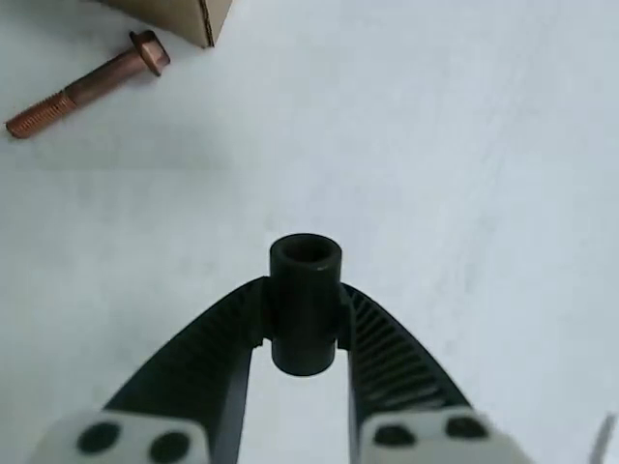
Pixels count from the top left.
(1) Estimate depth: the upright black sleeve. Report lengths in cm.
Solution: 11.8cm.
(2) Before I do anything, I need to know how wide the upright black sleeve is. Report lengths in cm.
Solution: 2.2cm.
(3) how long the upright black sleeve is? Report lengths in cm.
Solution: 4.3cm.
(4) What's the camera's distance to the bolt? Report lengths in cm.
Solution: 19.2cm.
